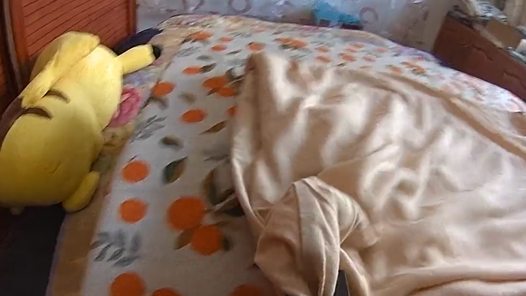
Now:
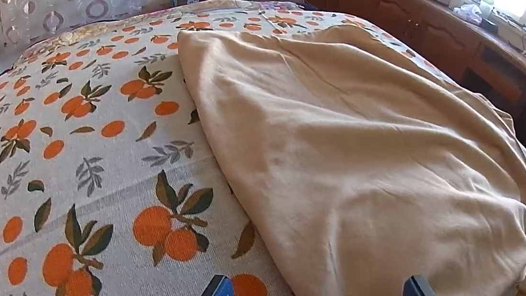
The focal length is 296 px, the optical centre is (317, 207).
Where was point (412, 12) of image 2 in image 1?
out of view
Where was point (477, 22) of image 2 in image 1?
out of view
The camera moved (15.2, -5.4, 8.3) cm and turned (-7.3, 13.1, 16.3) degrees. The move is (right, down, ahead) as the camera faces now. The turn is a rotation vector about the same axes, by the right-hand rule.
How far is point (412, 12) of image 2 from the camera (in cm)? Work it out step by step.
In image 1: out of view, so can't triangulate
Depth by eye ~ 127.0 cm
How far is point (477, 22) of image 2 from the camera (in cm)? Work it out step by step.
In image 1: out of view, so can't triangulate
Depth by eye ~ 114.2 cm
